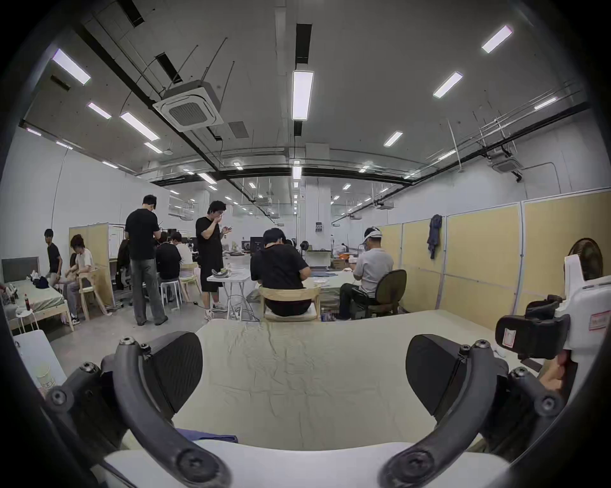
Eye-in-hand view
Find the depth of the spot at pixel 399,243. Reply in plain English. Depth: 2.71 m.
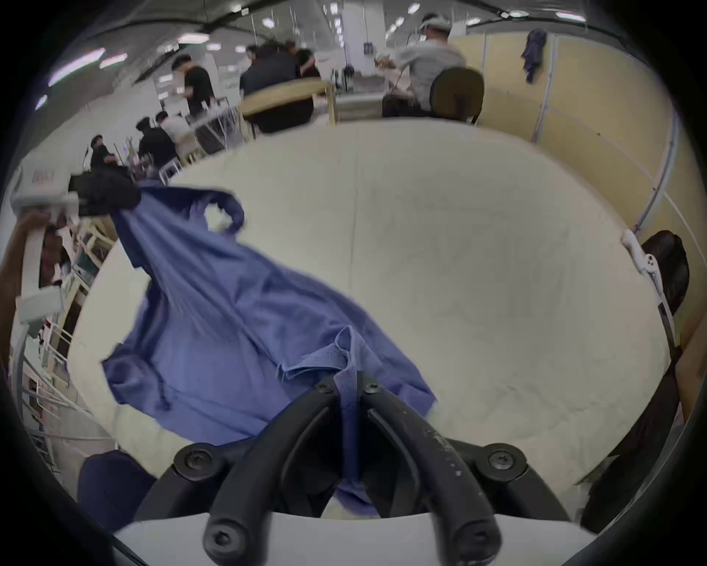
Find the depth of the spot at pixel 223,373. Reply in plain English. Depth: 0.16 m.
